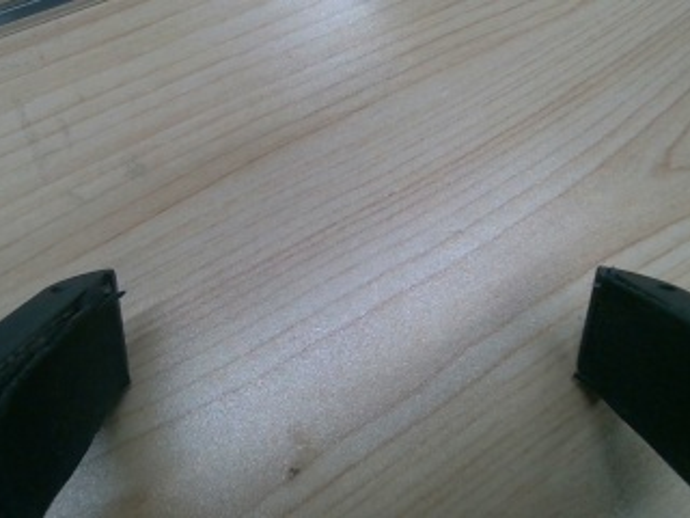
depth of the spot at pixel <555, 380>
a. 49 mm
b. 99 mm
b
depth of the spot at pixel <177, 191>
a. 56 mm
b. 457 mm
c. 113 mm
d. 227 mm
c
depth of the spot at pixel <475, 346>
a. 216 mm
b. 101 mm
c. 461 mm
b
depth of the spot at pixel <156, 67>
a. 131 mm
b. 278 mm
a
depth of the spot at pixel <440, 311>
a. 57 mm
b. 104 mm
b
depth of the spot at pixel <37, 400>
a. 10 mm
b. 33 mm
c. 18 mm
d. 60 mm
d
